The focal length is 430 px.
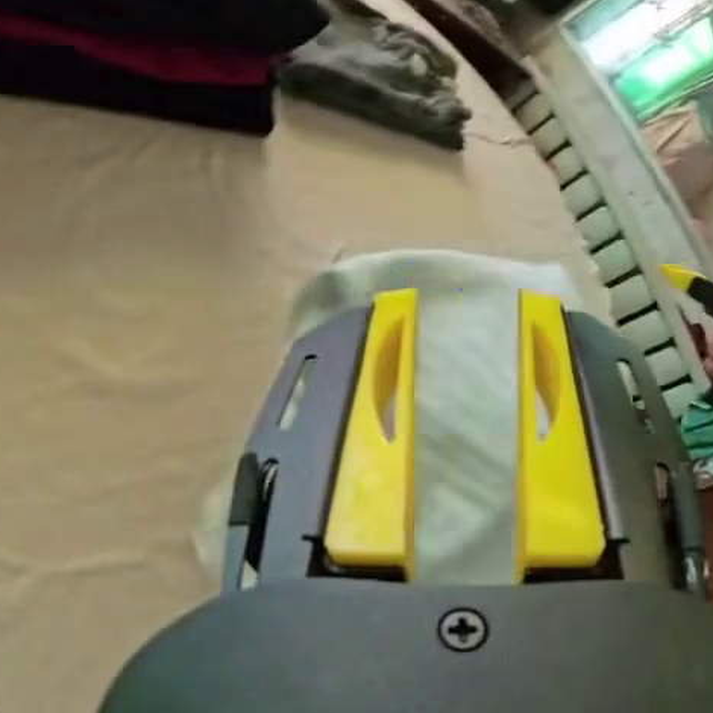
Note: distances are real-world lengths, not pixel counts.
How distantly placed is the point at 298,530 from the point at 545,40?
1.766 meters

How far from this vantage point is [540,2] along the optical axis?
3.625 ft

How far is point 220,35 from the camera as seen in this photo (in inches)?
11.01

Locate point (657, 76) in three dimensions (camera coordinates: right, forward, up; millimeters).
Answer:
(2214, 2233, 2152)

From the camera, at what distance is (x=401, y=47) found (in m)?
0.531

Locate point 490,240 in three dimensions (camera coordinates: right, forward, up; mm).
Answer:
(197, 598, 173)

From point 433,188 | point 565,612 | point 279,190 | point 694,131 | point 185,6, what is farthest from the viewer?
point 694,131

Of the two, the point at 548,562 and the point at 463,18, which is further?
the point at 463,18

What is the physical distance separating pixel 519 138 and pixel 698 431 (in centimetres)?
95.7

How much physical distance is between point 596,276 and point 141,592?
95.4cm

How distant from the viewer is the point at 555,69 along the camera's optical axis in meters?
1.181

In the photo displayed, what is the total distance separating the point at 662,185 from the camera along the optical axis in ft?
3.306

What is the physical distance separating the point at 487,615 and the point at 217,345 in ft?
0.935

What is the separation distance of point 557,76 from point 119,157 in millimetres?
1503

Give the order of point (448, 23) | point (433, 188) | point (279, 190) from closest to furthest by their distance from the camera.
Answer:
point (279, 190) → point (433, 188) → point (448, 23)

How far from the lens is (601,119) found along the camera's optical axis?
3.614ft

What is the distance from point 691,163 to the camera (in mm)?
2488

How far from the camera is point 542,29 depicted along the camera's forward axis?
3.878 ft

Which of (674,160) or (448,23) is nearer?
(448,23)

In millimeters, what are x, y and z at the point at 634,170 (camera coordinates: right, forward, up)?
(857, 1056, 582)

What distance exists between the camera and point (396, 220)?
0.476 metres

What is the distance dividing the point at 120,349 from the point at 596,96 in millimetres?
1523

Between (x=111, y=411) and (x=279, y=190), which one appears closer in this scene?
(x=111, y=411)
